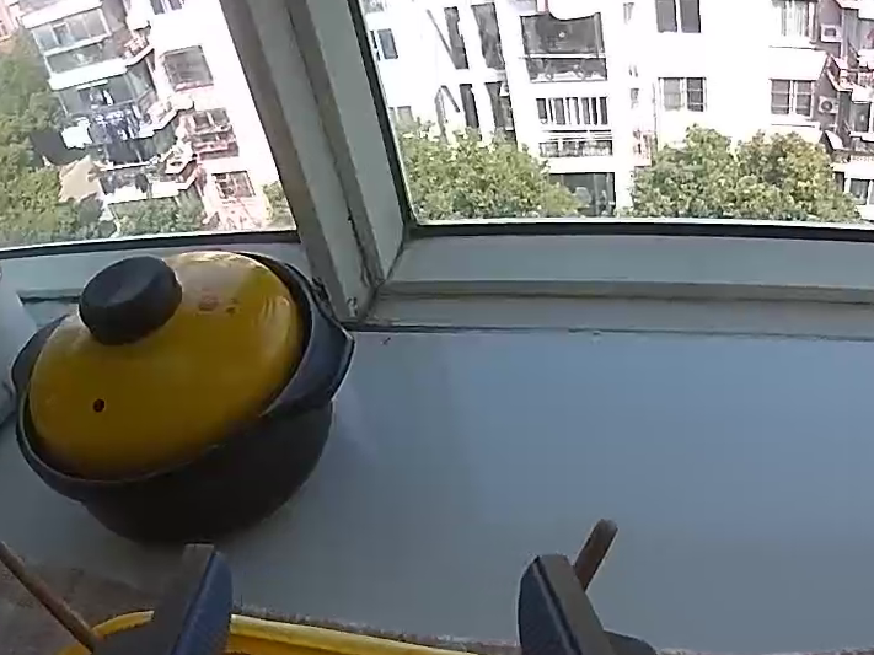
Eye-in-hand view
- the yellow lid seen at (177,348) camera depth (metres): 0.333
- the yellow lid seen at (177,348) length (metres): 0.146
